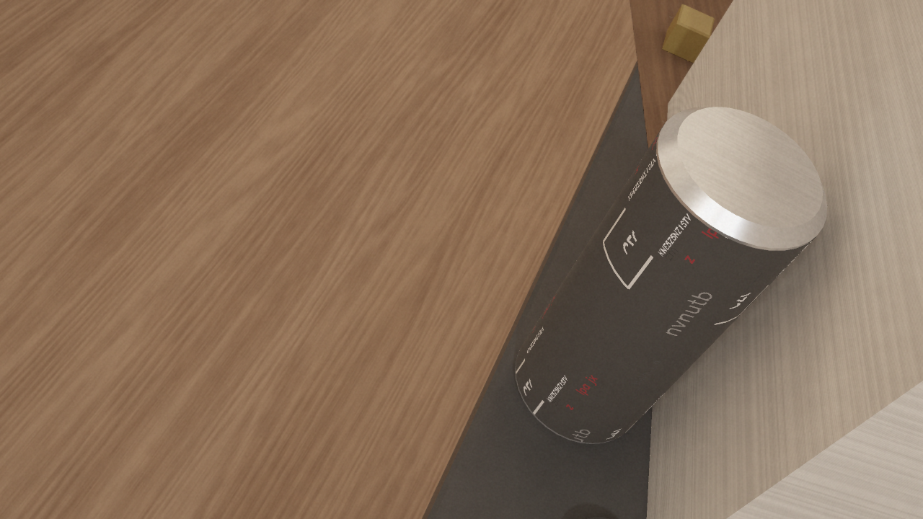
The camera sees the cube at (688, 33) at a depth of 49 cm.
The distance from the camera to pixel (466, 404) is 130 cm.
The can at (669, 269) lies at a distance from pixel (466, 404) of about 107 cm.
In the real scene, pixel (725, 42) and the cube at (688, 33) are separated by 8 cm, point to point.
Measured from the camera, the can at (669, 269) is 25 cm away.
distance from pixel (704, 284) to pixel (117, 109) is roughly 137 cm
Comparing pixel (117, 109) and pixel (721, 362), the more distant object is pixel (117, 109).
